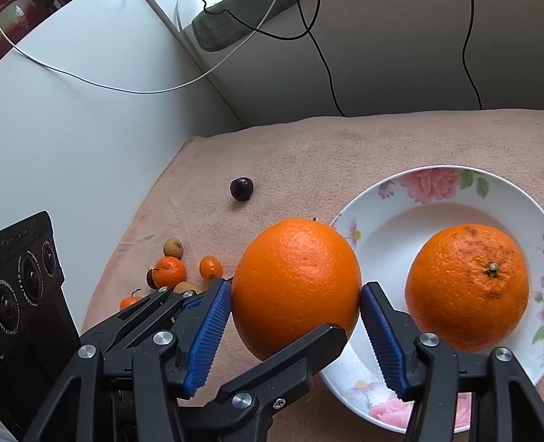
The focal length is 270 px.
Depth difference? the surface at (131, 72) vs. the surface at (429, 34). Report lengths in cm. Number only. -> 13.1
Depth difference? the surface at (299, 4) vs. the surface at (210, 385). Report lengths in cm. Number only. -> 10.4
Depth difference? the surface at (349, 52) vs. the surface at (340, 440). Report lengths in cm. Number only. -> 21.2
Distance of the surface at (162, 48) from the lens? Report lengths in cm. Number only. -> 42.6
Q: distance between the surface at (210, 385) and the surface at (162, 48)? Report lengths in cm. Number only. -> 55.5
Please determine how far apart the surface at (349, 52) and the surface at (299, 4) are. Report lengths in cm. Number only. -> 10.8
